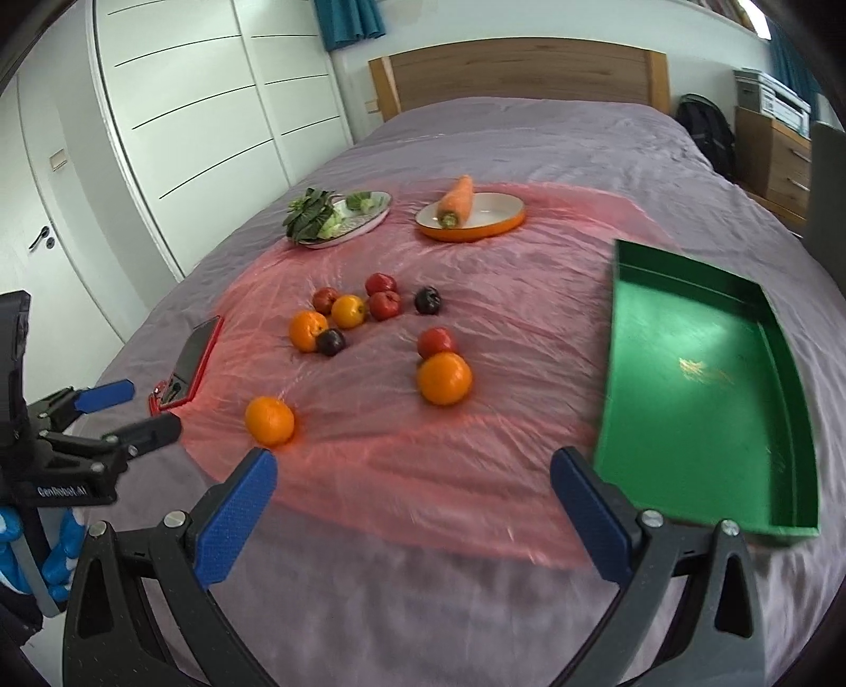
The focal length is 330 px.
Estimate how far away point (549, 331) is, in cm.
26.3
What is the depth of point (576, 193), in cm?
40.7
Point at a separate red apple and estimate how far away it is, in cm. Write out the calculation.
Position in the image: (386, 304)
Edges: (368, 306), (400, 304)
Span in pixels = √((400 − 368)² + (306 − 304)²) = 32 px
Real span ≈ 3.4 cm
Depth = focal length × real span / span in pixels = 330 × 3.4 / 32 = 35.1 cm
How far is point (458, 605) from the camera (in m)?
0.14
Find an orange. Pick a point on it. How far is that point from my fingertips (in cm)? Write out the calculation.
Where the fingertips would meet: at (416, 444), depth ≈ 12.9 cm
Orange: at (444, 378), depth ≈ 24.2 cm
Ahead = object depth − fingertip depth = 24.2 − 12.9 = 11.3 cm
Right of the fingertips ≈ 2.2 cm
Down from the fingertips ≈ -1.9 cm
Total distance = √(ahead² + right² + down²) = √(11.3² + 2.2² + (-1.9)²) = 11.7 cm
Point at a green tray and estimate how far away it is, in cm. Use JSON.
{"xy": [682, 308], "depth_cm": 25.4}
